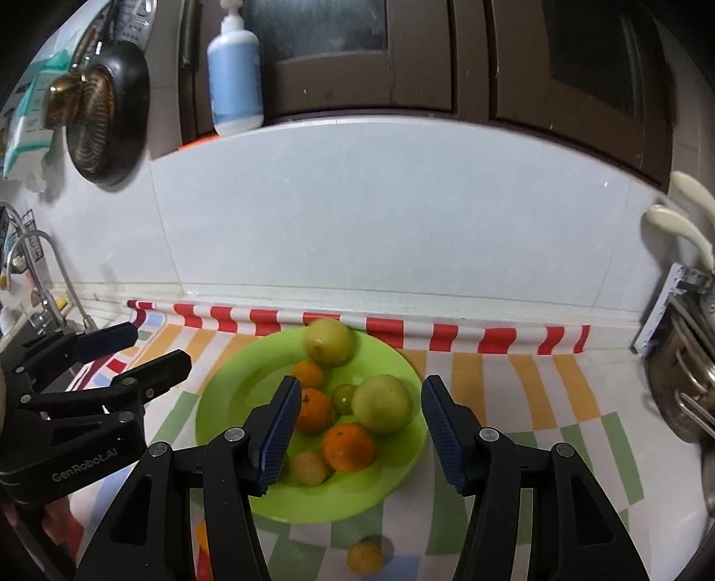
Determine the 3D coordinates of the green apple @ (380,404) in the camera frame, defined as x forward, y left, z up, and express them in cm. (20.1, -1.5, -7.4)
